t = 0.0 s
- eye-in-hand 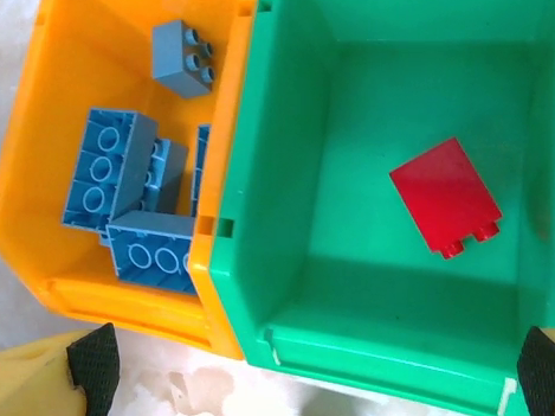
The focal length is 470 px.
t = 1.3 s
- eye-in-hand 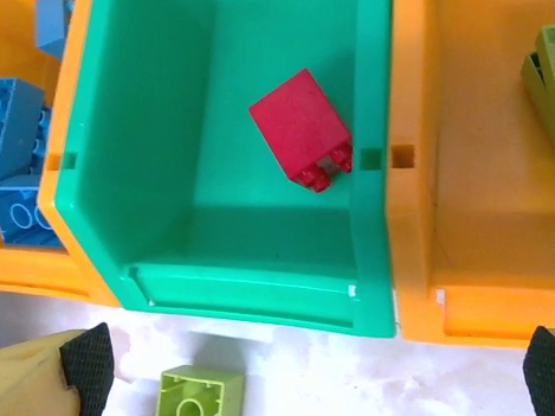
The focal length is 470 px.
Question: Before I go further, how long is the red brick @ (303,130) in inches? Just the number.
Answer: 1.8

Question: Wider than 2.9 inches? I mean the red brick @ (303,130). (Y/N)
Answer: N

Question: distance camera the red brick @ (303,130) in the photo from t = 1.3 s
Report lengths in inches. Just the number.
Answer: 7.7

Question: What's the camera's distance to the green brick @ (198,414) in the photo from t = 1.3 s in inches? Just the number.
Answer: 8.0

